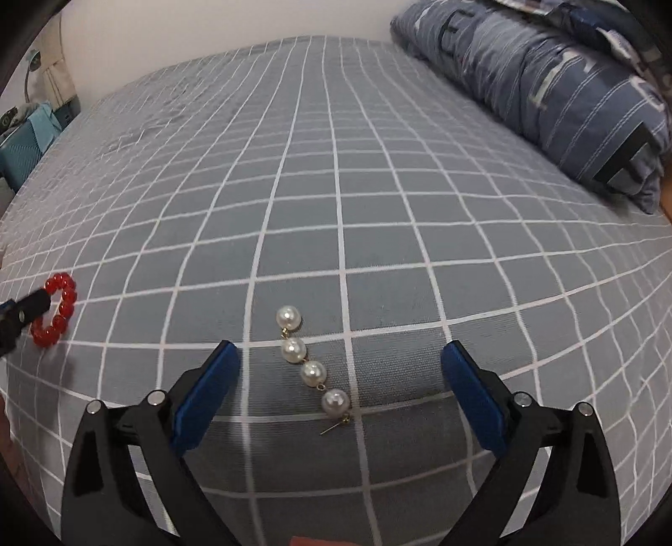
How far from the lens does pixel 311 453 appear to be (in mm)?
89

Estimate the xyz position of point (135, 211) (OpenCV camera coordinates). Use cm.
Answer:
(-19.3, -5.8, 17.8)

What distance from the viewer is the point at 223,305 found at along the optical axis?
0.414ft

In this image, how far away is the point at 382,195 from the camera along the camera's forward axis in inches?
7.32

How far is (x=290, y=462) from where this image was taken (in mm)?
86

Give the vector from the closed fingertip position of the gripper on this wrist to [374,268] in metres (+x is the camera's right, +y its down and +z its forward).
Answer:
(0.016, -0.040, 0.014)

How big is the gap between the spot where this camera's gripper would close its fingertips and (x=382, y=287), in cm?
3.6

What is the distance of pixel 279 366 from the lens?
110 millimetres

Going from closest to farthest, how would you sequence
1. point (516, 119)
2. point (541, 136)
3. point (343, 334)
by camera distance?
point (343, 334), point (541, 136), point (516, 119)

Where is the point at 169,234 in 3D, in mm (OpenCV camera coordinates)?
(-128, -29, 159)

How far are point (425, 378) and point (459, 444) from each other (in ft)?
0.124

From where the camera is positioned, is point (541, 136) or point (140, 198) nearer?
point (140, 198)

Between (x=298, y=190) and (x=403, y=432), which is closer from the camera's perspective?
(x=403, y=432)

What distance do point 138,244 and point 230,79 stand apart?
581 mm

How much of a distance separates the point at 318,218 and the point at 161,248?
115 millimetres

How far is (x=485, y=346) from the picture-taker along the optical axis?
115 millimetres

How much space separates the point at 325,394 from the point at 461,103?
0.560 meters

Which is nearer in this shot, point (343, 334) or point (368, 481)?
point (368, 481)

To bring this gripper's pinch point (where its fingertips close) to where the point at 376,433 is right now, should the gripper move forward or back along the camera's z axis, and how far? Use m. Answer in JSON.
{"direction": "back", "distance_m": 0.035}

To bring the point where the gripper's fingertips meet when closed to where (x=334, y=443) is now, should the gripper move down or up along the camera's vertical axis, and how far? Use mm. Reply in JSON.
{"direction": "down", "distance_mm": 35}

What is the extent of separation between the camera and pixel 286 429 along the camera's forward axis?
0.309 feet

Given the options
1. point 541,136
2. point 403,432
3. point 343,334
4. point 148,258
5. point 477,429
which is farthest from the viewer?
point 541,136

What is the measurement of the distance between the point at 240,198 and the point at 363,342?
143 millimetres

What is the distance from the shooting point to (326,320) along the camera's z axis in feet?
0.406

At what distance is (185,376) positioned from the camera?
3.01 inches

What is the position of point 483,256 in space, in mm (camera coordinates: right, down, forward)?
(90, -11, 149)

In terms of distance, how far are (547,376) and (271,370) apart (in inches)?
5.79
